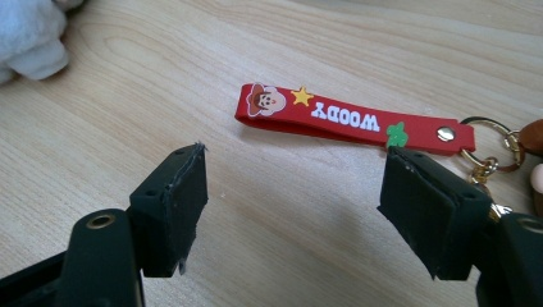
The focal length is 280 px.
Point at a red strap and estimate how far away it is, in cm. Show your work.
Pixel: (275, 109)
Edge pixels: (240, 101), (473, 136)
Span in the image = √((473 - 240)² + (136 - 101)²) = 236 px
Actual span ≈ 10.6 cm
Distance from the camera = focal length · actual span / span in the image = 280 · 10.6 / 236 = 12.6 cm
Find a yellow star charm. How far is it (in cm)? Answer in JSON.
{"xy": [302, 96], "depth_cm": 12.7}
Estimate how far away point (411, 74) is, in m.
0.14
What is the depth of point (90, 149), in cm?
13.6
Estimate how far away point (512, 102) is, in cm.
13.7
